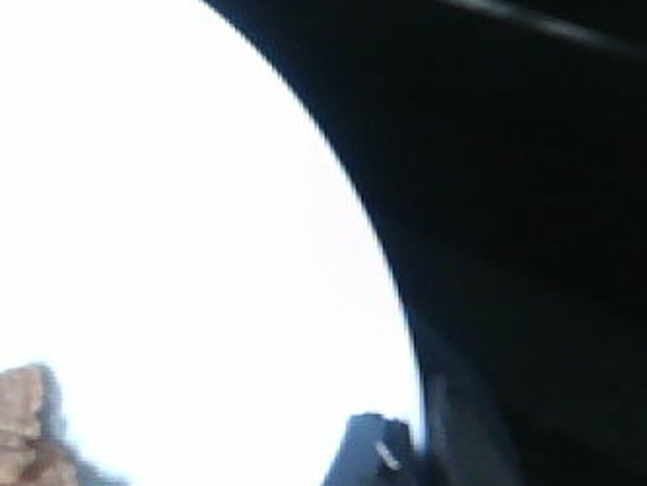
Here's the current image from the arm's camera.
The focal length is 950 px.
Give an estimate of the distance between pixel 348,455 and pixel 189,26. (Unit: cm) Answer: 5.7 centimetres
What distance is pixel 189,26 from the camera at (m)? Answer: 0.122 metres
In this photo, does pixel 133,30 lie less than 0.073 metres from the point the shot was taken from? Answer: Nope
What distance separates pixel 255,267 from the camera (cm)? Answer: 13.4 centimetres
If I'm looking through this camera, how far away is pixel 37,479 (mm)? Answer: 153 millimetres
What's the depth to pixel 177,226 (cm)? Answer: 14.0 centimetres
